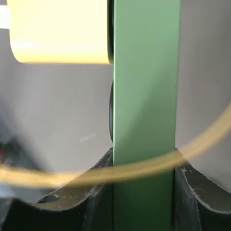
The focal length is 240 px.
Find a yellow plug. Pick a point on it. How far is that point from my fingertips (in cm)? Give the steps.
Where the fingertips would meet: at (144, 152), depth ~ 14.9 cm
Yellow plug: at (56, 20), depth ~ 9.3 cm
Forward = object depth - fingertip depth = 9.3 - 14.9 = -5.6 cm
Right of the fingertips ~ -3.3 cm
Down from the fingertips ~ -5.9 cm
Distance = sqrt(forward**2 + right**2 + down**2) = sqrt((-5.6)**2 + (-3.3)**2 + (-5.9)**2) = 8.8 cm
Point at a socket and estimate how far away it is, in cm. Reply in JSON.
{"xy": [143, 80], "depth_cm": 10.3}
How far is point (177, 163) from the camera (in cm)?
11.7
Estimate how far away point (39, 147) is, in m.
0.438
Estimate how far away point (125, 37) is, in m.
0.100
